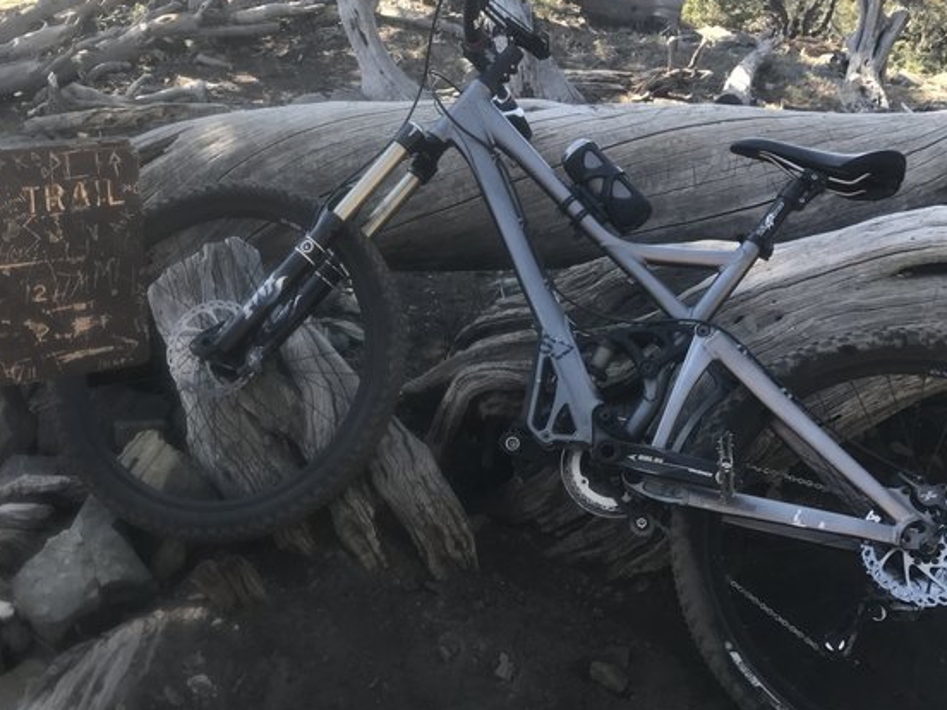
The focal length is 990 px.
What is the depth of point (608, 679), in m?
2.82
